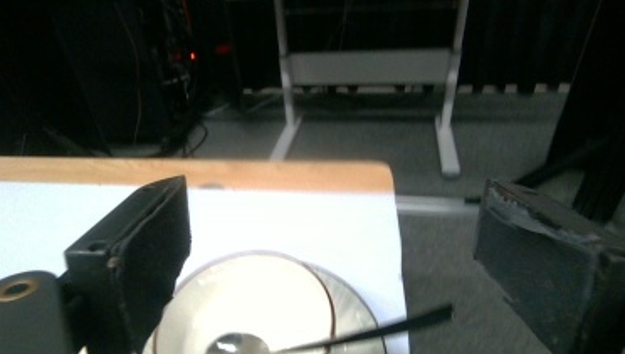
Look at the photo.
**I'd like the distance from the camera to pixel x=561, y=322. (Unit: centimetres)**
7.0 centimetres

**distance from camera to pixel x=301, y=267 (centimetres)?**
26.5 centimetres

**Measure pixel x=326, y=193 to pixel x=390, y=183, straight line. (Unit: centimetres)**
9.7 centimetres

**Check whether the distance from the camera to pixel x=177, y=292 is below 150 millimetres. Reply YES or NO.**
NO

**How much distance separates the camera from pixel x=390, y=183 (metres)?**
0.497 metres

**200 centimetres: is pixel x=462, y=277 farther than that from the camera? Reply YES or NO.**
NO

